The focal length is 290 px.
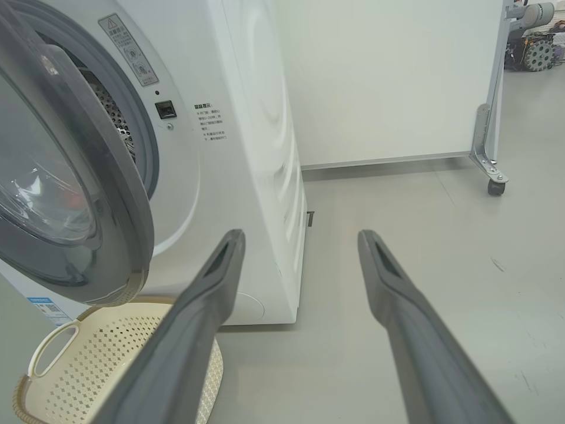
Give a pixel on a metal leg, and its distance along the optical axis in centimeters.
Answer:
(480, 149), 97.4 centimeters

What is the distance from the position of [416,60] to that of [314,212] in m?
0.529

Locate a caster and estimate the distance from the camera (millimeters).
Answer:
(496, 186), 875 millimeters

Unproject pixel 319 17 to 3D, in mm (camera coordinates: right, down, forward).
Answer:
(99, -516, 806)

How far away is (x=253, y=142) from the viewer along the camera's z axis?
395 mm

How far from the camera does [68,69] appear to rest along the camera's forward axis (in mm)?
226

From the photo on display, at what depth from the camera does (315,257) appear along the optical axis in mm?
795

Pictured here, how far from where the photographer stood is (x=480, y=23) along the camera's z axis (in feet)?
2.517

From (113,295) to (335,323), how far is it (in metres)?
0.425

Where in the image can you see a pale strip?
[384,161]

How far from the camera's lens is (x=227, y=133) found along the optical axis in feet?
1.216

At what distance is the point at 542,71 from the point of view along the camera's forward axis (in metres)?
1.998

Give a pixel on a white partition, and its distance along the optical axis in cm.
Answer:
[384, 76], 87.6 cm

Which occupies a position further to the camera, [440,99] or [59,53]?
[440,99]

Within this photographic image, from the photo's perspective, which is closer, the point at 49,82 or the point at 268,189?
the point at 49,82

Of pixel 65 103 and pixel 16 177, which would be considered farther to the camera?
pixel 16 177

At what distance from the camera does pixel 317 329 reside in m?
0.603

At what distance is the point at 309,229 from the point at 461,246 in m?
0.419

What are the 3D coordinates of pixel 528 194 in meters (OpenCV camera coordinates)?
(0.762, -0.055, 0.871)

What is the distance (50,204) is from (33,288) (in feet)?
0.764

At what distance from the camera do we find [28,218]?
48.5cm
